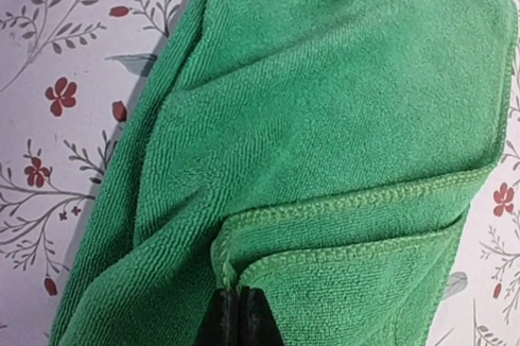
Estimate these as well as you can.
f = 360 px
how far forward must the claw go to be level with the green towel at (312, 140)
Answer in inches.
The green towel at (312, 140) is 2.3 in ahead.

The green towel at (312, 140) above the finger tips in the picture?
Yes.

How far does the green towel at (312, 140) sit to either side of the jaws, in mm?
Estimate: 28 mm right.

